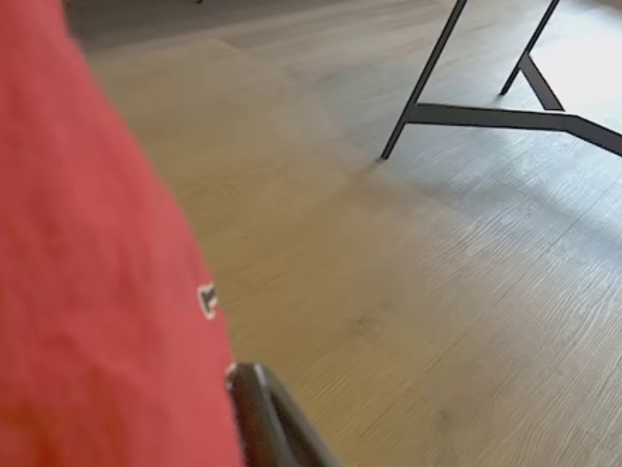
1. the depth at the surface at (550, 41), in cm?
approx. 266.3 cm
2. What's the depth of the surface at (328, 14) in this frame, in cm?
approx. 228.8 cm
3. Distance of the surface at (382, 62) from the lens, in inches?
approx. 80.4 in
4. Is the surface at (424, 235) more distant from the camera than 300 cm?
nope
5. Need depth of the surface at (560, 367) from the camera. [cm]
approx. 112.0 cm
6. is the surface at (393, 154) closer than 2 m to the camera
yep
